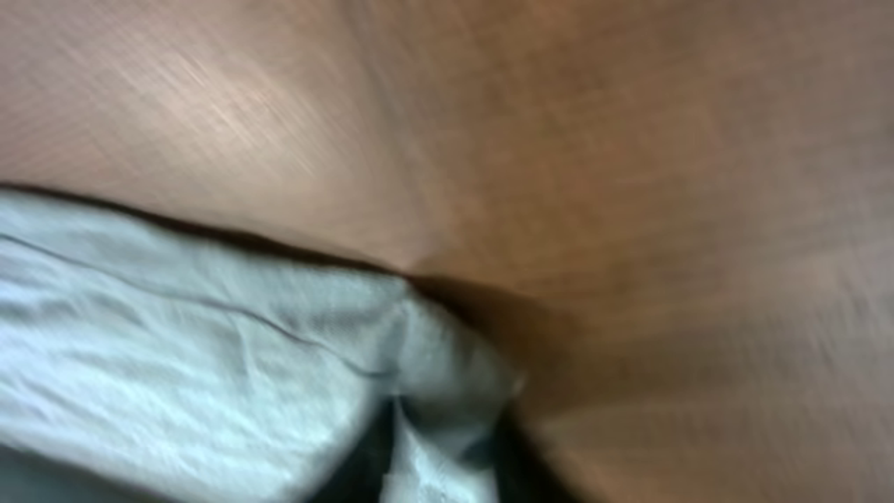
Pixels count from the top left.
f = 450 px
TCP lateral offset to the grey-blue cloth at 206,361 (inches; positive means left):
2.4
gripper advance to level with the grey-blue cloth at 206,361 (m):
0.021
